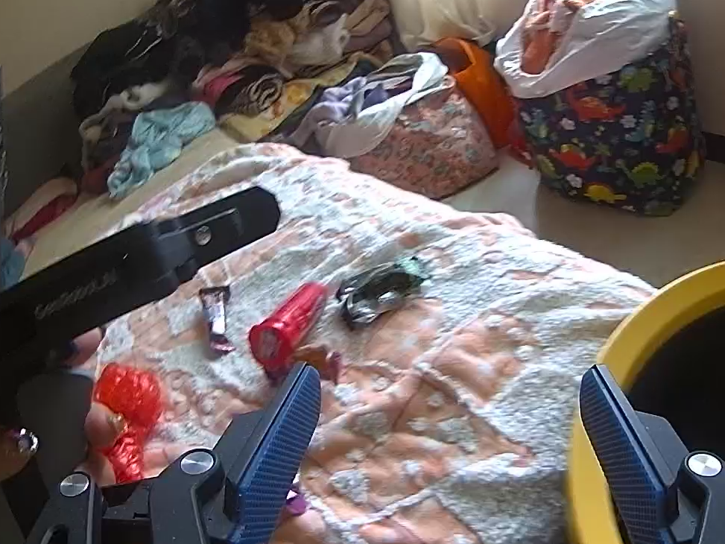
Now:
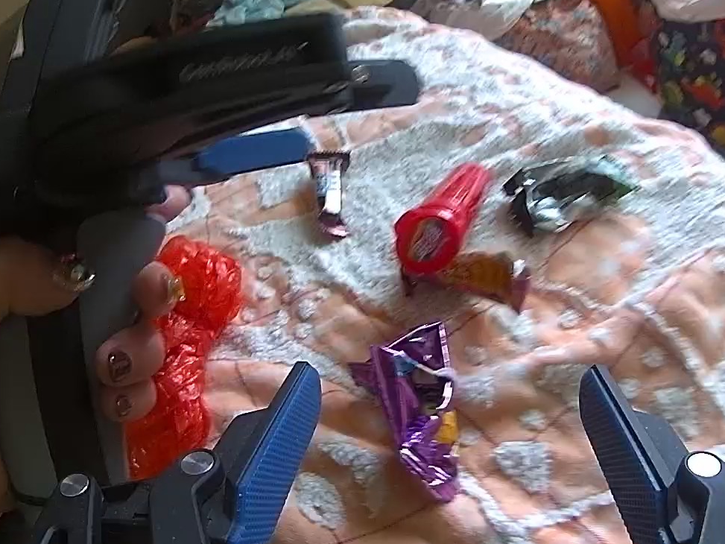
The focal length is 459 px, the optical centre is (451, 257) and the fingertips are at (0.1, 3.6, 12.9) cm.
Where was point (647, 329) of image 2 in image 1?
[427, 380]
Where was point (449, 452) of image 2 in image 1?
[300, 483]
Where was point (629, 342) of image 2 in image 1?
[414, 391]
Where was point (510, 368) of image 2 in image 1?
[335, 422]
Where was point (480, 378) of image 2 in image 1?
[317, 431]
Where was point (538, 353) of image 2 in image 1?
[353, 409]
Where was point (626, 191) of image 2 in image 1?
[422, 281]
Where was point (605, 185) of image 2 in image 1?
[404, 281]
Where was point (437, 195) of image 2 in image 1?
[276, 312]
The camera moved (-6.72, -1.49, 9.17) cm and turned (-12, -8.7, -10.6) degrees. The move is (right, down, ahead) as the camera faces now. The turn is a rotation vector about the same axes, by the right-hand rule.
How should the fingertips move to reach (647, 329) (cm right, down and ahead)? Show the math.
Same point in image 1: (427, 380)
Lens distortion: too large to triangulate
Depth ≈ 18.8 cm
Right of the camera ≈ 8.7 cm
Down from the camera ≈ 3.2 cm
From the fingertips = (right, down, depth) − fingertips = (8.7, 3.2, 18.8) − (0.1, 3.6, 12.9) = (8.6, -0.4, 5.9) cm
If I closed now, would that point be between the fingertips? no
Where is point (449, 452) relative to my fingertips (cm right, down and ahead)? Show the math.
Same point in image 1: (300, 483)
Lens distortion: too large to triangulate
Depth ≈ 16.0 cm
Right of the camera ≈ -0.1 cm
Down from the camera ≈ 7.3 cm
From the fingertips = (right, down, depth) − fingertips = (-0.1, 7.3, 16.0) − (0.1, 3.6, 12.9) = (-0.2, 3.7, 3.1) cm
If I closed now, would that point be between the fingertips? no
